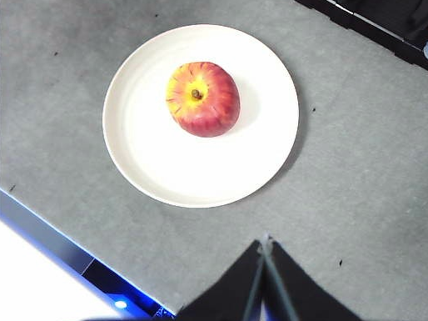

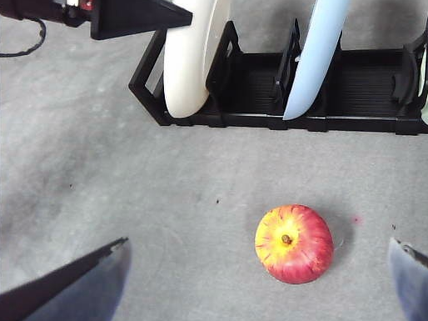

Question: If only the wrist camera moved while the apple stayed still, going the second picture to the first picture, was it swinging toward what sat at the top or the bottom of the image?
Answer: the bottom

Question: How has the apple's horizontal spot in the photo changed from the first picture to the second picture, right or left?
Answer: right

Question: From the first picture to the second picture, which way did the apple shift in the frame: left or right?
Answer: right

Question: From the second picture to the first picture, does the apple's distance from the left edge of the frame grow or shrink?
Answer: shrink

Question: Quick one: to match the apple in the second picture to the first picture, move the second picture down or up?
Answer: up

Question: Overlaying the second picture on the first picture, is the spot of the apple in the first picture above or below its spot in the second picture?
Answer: above

